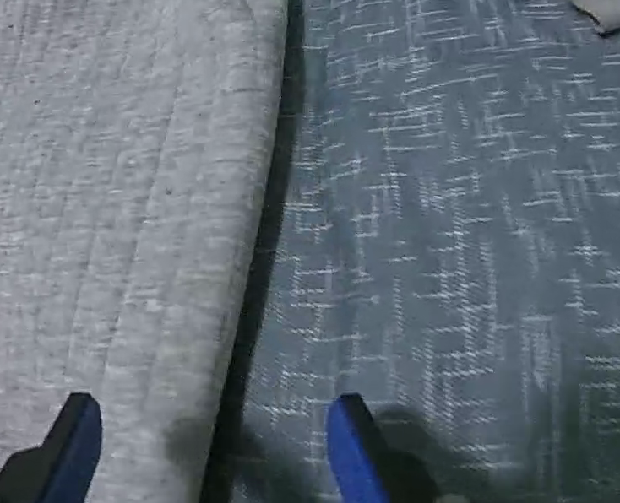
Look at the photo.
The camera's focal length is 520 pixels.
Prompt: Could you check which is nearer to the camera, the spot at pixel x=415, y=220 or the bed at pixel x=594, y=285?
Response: The bed at pixel x=594, y=285

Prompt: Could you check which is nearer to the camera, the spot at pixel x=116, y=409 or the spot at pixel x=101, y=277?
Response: The spot at pixel x=116, y=409

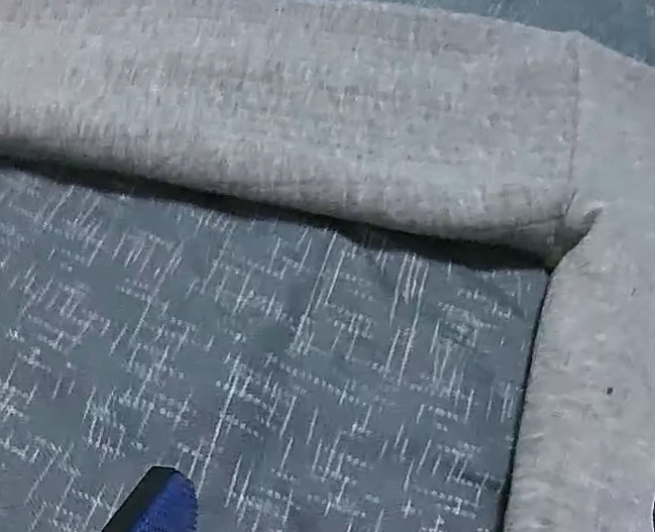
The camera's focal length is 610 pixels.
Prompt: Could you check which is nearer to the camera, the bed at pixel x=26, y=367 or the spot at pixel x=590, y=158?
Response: The bed at pixel x=26, y=367

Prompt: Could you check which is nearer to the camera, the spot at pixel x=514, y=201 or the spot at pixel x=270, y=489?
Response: The spot at pixel x=270, y=489

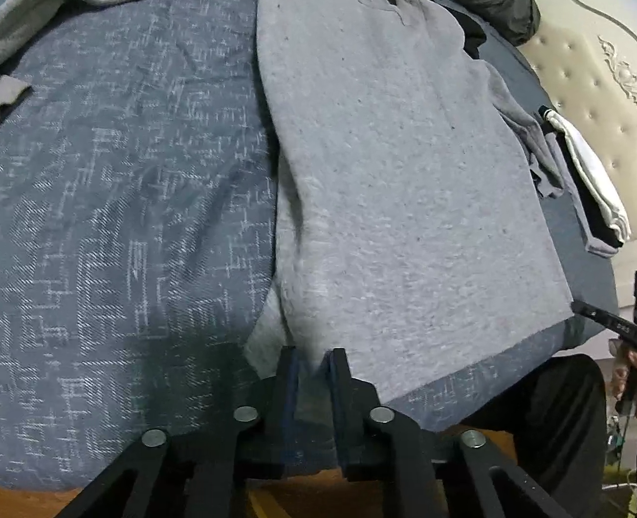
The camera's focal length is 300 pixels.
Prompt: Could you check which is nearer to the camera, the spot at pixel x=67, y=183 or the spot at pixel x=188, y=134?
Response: The spot at pixel x=67, y=183

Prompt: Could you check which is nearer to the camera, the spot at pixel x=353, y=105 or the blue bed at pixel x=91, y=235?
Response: The blue bed at pixel x=91, y=235

